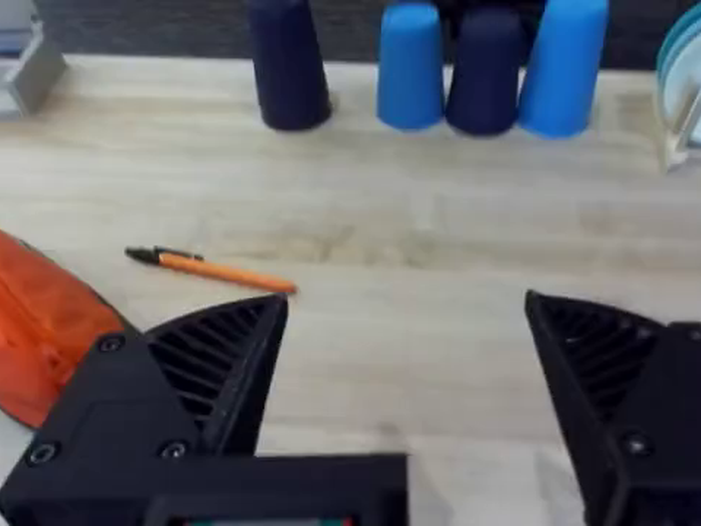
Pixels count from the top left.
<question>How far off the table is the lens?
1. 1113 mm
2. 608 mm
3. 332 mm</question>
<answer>3</answer>
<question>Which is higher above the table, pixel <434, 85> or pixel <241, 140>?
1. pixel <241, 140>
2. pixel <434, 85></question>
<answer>2</answer>
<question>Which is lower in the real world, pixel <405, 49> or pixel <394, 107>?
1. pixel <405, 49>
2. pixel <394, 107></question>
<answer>2</answer>
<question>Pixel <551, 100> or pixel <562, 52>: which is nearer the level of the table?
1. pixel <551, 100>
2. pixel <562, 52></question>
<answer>1</answer>
